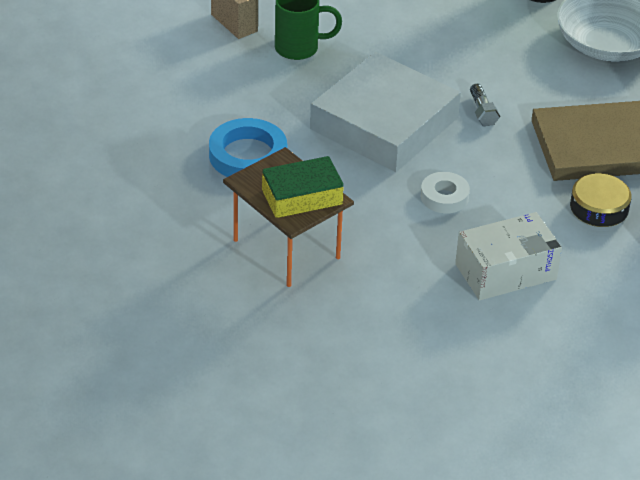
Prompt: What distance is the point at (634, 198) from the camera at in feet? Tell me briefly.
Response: Roughly 9.1 ft.

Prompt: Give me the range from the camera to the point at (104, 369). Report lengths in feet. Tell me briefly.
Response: The camera is 8.2 ft from the point at (104, 369).

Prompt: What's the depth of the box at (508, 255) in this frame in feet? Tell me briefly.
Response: The camera is 8.5 ft from the box at (508, 255).

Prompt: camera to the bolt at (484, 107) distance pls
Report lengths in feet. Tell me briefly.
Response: That's 9.4 ft.

